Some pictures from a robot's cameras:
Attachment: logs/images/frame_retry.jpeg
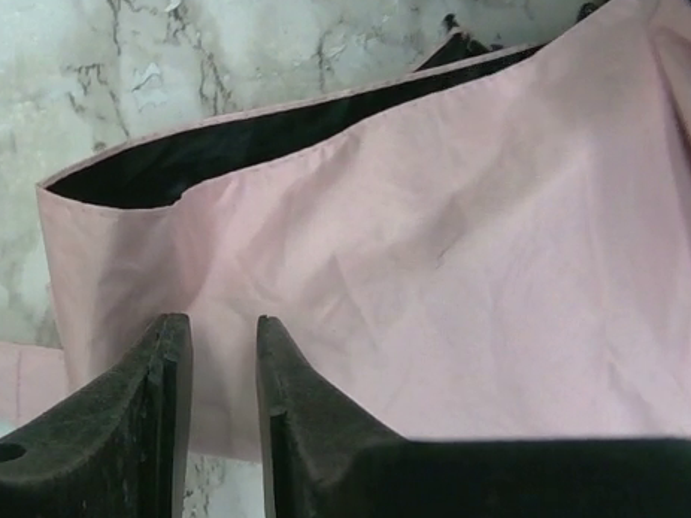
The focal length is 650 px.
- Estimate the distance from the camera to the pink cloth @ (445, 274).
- The pink cloth @ (445, 274) lies at roughly 17 centimeters from the camera.
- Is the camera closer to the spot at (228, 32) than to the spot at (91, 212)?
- No.
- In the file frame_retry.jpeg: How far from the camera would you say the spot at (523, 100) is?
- Relative to the camera, the spot at (523, 100) sits at a depth of 17 centimeters.
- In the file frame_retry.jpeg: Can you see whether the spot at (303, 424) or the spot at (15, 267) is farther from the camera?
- Between the spot at (303, 424) and the spot at (15, 267), the more distant from the lens is the spot at (15, 267).
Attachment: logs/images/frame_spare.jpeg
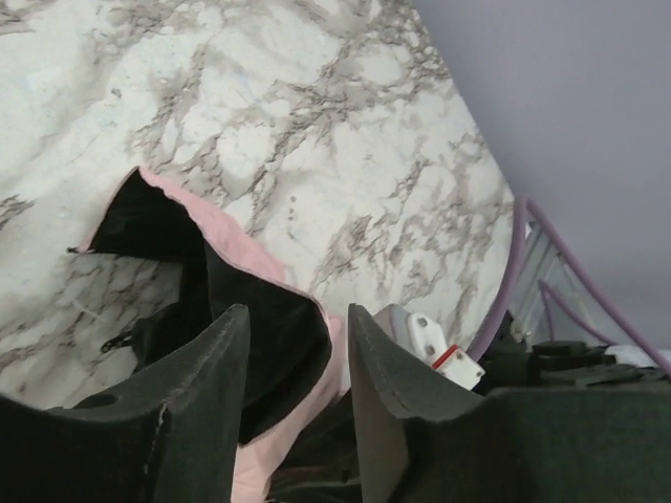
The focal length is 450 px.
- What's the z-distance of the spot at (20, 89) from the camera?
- Along the camera's viewing axis, the spot at (20, 89) is 29 centimeters out.
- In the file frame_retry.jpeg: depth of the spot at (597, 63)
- In camera coordinates, the spot at (597, 63) has a depth of 17 centimeters.
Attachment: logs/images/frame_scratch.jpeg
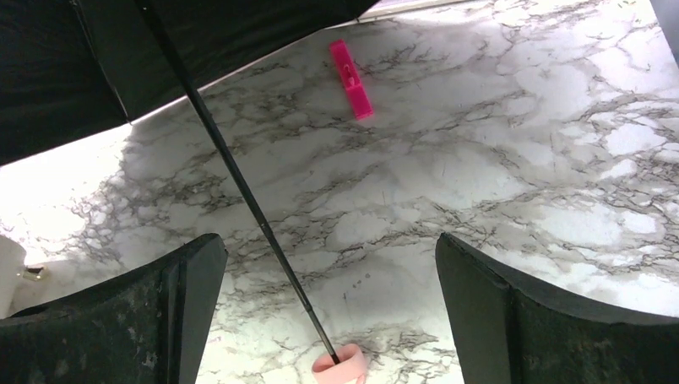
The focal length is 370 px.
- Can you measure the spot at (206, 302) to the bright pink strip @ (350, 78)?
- The actual distance between the spot at (206, 302) and the bright pink strip @ (350, 78) is close to 47 centimeters.
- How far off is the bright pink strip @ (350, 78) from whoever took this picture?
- Along the camera's viewing axis, the bright pink strip @ (350, 78) is 55 centimeters out.
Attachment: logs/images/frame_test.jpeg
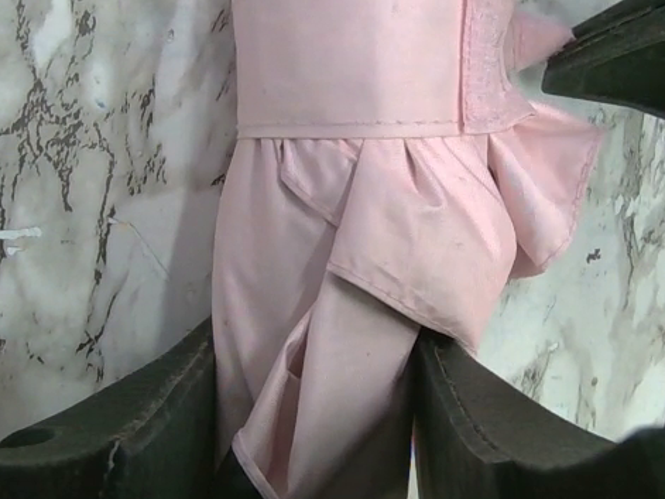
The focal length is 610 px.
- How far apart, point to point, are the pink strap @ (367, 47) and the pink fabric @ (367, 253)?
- The pink fabric @ (367, 253) lies at a distance from the pink strap @ (367, 47) of about 3 centimeters.
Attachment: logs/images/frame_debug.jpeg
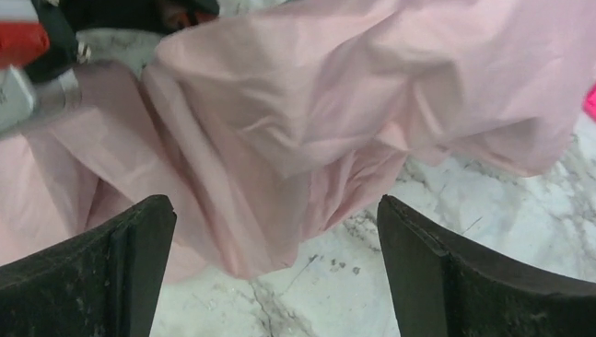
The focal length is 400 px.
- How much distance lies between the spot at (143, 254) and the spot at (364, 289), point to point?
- The real-world distance between the spot at (143, 254) and the spot at (364, 289) is approximately 23 centimeters.
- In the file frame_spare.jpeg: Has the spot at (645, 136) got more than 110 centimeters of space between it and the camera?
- No.
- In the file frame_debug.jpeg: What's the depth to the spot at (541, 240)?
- Measured from the camera, the spot at (541, 240) is 33 centimeters away.
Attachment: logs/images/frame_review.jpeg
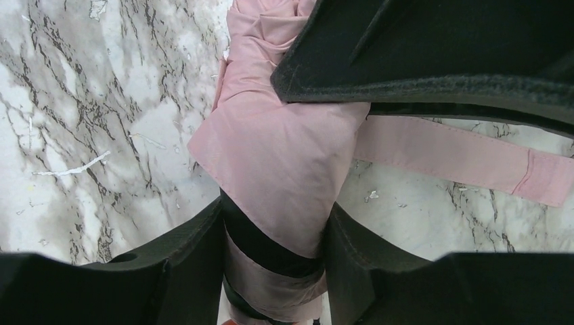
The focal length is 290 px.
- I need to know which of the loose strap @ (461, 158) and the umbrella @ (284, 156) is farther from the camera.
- As for the loose strap @ (461, 158) and the umbrella @ (284, 156), the farther away is the loose strap.
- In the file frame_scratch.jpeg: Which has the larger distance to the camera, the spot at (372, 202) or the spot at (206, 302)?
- Seen from the camera, of the spot at (372, 202) and the spot at (206, 302) the further one is the spot at (372, 202).
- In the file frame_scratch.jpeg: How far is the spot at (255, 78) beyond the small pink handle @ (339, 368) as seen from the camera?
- Along the optical axis, the spot at (255, 78) is offset behind the small pink handle @ (339, 368) by 27 centimeters.
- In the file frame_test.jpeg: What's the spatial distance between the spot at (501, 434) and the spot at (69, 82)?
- Between the spot at (501, 434) and the spot at (69, 82), the distance is 11 centimeters.
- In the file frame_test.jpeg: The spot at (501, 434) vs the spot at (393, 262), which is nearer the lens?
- Between the spot at (501, 434) and the spot at (393, 262), the lens is nearest to the spot at (501, 434).
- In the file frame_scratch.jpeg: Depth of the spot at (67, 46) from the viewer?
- The depth of the spot at (67, 46) is 52 centimeters.
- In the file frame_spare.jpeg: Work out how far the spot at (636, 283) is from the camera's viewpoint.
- In camera coordinates, the spot at (636, 283) has a depth of 72 centimeters.
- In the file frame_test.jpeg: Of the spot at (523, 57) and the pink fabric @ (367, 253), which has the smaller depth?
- Weighing the spot at (523, 57) against the pink fabric @ (367, 253) for camera distance, the nearer is the pink fabric @ (367, 253).
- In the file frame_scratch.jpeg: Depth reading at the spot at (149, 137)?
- In camera coordinates, the spot at (149, 137) has a depth of 63 centimeters.
